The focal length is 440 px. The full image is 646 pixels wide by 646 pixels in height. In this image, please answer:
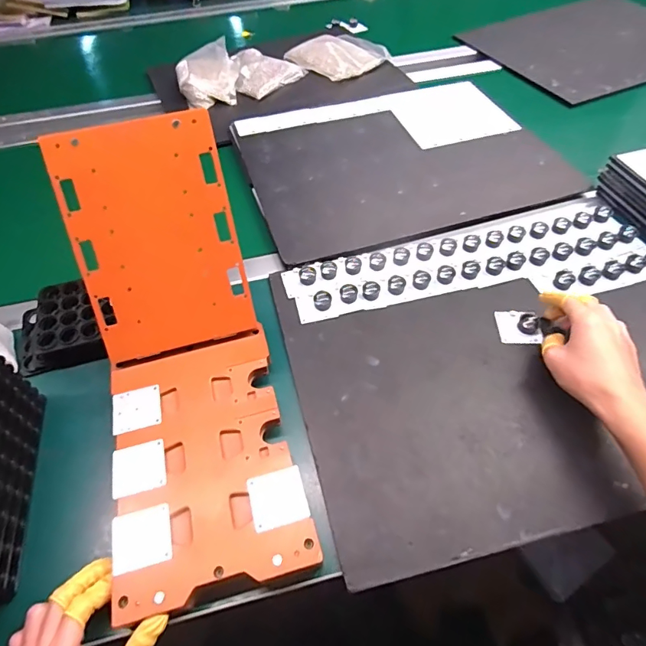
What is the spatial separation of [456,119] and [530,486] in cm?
61.7

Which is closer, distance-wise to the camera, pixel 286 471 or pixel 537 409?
pixel 286 471

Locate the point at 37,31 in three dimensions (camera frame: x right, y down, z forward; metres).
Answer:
(-0.757, -0.772, 1.065)

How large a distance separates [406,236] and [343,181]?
5.77 inches

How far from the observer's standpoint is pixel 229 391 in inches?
17.92

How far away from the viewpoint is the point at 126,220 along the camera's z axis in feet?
1.381

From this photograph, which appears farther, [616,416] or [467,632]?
[467,632]

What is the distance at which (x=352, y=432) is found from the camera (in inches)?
18.03

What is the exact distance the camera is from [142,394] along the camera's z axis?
1.473ft

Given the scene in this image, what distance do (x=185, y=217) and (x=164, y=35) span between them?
107.4 centimetres

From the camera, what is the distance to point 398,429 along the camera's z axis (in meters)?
0.457

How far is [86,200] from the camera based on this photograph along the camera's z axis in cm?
40.3

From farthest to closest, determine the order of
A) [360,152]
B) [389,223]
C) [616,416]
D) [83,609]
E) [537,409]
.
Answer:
[360,152]
[389,223]
[537,409]
[616,416]
[83,609]

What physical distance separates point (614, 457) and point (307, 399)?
1.000 ft

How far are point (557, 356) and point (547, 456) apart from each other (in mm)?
99

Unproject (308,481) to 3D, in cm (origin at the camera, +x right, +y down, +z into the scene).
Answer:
(-1.5, 15.2, 43.5)

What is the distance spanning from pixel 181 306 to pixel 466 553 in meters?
0.355

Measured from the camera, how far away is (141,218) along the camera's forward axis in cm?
42.4

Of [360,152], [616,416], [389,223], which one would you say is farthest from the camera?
[360,152]

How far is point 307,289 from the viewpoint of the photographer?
56.0 cm

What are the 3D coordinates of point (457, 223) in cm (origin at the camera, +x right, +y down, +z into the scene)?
(18.7, -14.1, 61.6)

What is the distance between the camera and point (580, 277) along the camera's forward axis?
572 mm
